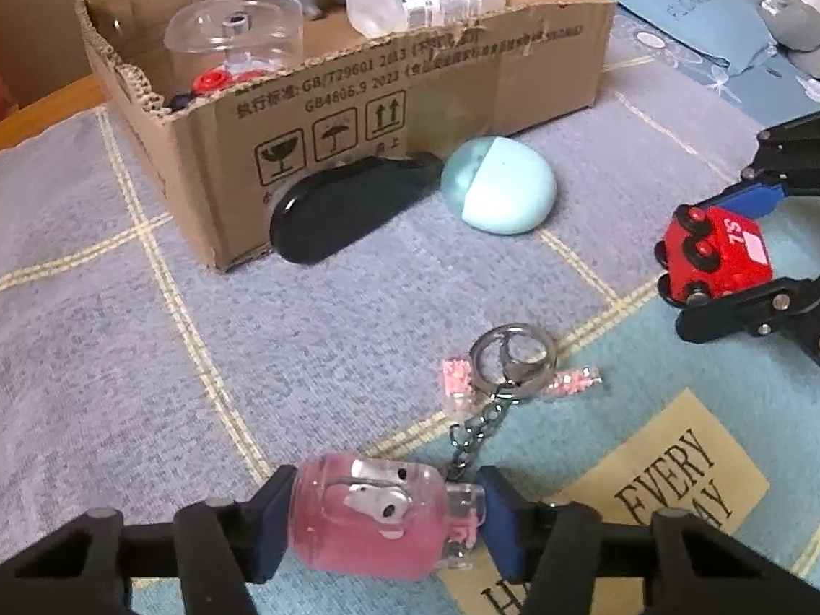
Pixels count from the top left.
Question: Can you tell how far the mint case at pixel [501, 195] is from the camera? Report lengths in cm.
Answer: Approx. 21.8 cm

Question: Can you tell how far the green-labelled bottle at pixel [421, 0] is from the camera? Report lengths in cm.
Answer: Approx. 26.3 cm

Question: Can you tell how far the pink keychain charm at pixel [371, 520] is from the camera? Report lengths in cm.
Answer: Approx. 13.3 cm

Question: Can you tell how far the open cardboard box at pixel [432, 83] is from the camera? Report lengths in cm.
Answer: Approx. 20.6 cm

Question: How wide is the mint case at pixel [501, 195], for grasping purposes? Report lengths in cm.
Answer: Approx. 5.2 cm

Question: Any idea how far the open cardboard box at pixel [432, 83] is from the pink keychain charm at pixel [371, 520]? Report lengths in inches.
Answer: Approx. 6.8 in

